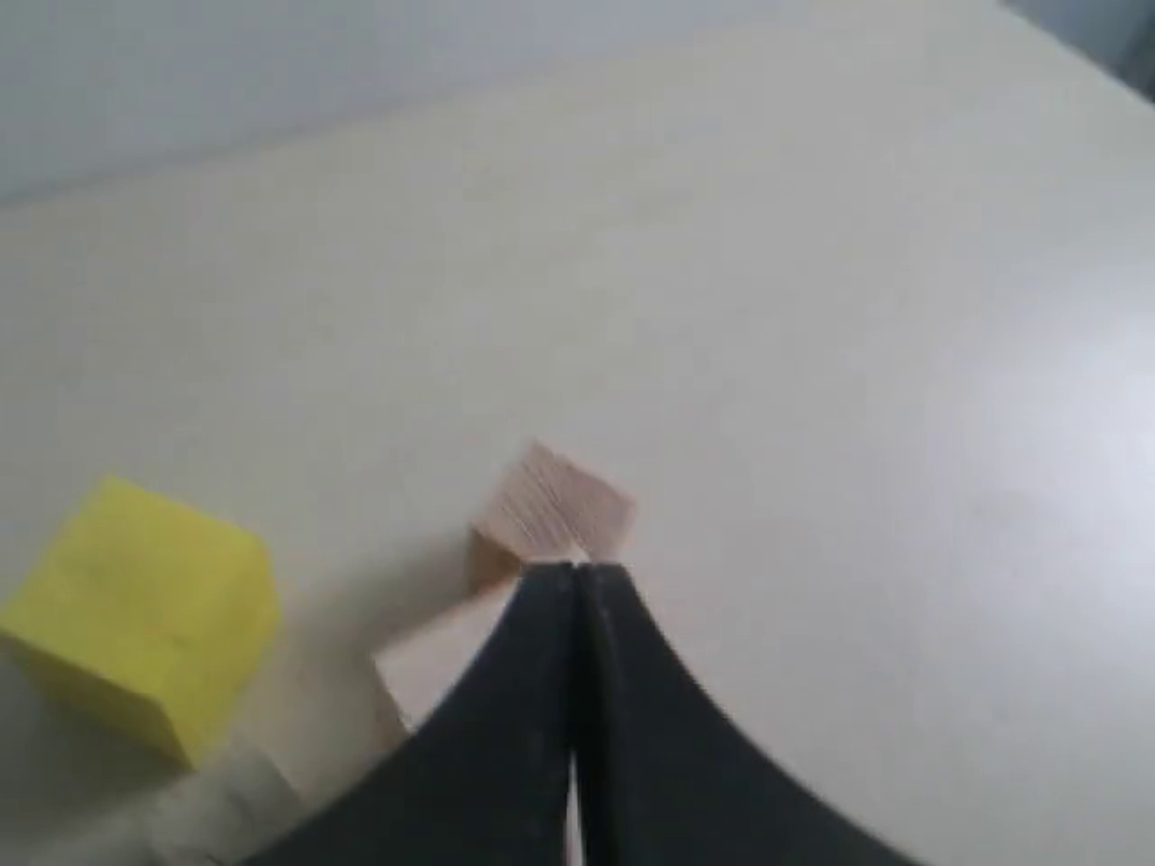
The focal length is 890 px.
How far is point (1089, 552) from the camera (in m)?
0.430
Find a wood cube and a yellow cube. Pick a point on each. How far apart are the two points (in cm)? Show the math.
Wood cube: at (551, 509), depth ≈ 33.8 cm
Yellow cube: at (141, 621), depth ≈ 27.9 cm
Gap in the image plane ≈ 12.8 cm
Depth gap = 33.8 - 27.9 = 5.9 cm
Total distance = √(gap in the image plane² + depth gap²) = √(12.8² + 5.9²) = 14.1 cm
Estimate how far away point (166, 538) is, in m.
0.296
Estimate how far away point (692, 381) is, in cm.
45.8
